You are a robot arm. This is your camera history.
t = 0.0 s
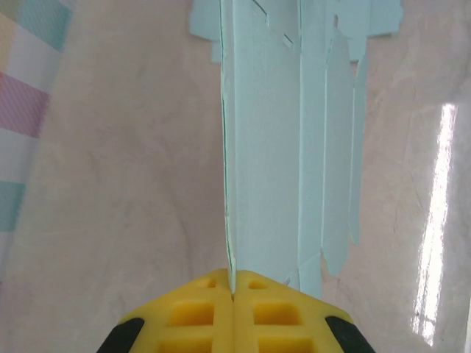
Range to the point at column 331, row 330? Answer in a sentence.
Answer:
From the lens, the point at column 331, row 330 is about 6 centimetres away.
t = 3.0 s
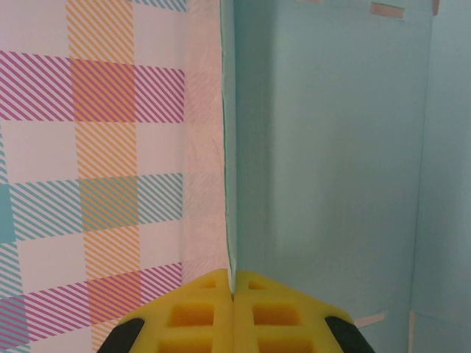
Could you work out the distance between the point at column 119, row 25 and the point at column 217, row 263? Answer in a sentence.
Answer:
The direct distance between the point at column 119, row 25 and the point at column 217, row 263 works out to 38 centimetres.
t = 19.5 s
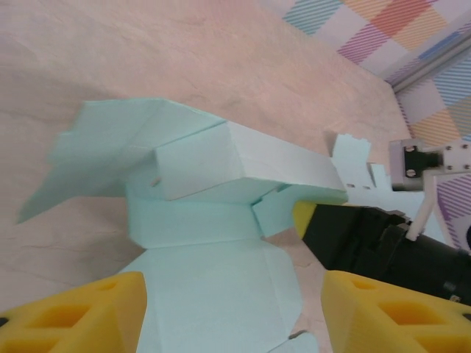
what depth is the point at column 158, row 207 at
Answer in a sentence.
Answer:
The point at column 158, row 207 lies at roughly 24 centimetres from the camera.
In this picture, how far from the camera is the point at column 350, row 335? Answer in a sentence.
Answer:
The point at column 350, row 335 is at a depth of 7 centimetres.
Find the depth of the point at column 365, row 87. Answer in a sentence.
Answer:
The estimated depth of the point at column 365, row 87 from the camera is 66 centimetres.
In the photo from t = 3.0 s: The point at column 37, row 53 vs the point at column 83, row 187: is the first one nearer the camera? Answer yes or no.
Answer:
Yes
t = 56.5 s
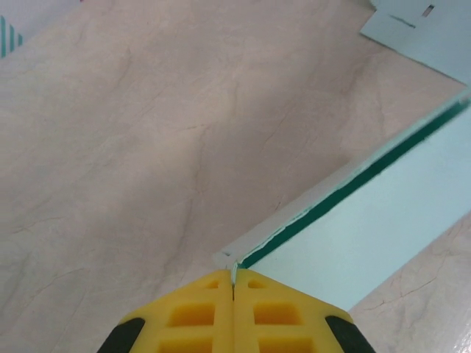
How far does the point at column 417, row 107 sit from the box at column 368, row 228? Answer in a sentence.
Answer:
A straight line from the box at column 368, row 228 to the point at column 417, row 107 would be 21 centimetres long.
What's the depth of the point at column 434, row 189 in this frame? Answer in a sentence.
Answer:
The range from the camera to the point at column 434, row 189 is 13 centimetres.
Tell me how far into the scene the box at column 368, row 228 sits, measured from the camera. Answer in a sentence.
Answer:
Seen from the camera, the box at column 368, row 228 lies at a depth of 12 centimetres.
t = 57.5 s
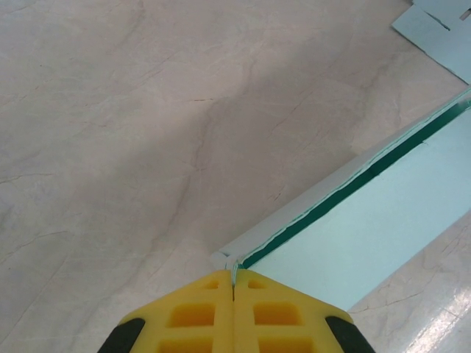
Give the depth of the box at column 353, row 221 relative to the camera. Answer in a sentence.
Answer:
The depth of the box at column 353, row 221 is 12 centimetres.
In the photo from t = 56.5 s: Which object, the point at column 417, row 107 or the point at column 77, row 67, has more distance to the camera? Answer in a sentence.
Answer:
Checking the point at column 417, row 107 against the point at column 77, row 67, the farther from the camera turns out to be the point at column 77, row 67.
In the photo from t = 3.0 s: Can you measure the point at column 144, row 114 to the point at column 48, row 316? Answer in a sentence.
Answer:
In the real scene, the point at column 144, row 114 and the point at column 48, row 316 are separated by 36 centimetres, point to point.
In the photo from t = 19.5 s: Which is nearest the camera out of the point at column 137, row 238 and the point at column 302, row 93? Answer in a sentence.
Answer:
Of the point at column 302, row 93 and the point at column 137, row 238, the one nearer the lens is the point at column 137, row 238.
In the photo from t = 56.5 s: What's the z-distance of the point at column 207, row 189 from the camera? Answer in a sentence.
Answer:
The image puts the point at column 207, row 189 at a depth of 26 centimetres.
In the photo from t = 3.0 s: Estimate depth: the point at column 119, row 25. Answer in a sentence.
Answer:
The point at column 119, row 25 appears at a camera distance of 42 centimetres.
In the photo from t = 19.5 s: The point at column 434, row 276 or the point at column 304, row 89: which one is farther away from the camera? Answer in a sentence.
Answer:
Between the point at column 434, row 276 and the point at column 304, row 89, the object deeper in the scene is the point at column 304, row 89.
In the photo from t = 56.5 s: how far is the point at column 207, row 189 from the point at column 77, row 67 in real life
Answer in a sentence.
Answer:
distance from the point at column 77, row 67 to the point at column 207, row 189 is roughly 22 centimetres
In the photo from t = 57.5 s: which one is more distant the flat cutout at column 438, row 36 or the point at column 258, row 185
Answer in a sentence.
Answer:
Comparing how far the flat cutout at column 438, row 36 and the point at column 258, row 185 are from the camera, the farther is the flat cutout at column 438, row 36.
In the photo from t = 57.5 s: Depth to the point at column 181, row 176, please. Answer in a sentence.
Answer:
The estimated depth of the point at column 181, row 176 from the camera is 25 centimetres.
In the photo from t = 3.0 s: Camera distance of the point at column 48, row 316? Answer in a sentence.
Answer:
The point at column 48, row 316 is at a depth of 47 centimetres.
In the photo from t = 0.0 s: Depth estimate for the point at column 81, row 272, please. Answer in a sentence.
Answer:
By my estimate, the point at column 81, row 272 is 47 centimetres from the camera.
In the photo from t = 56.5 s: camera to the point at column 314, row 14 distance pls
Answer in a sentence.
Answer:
The point at column 314, row 14 is at a depth of 33 centimetres.
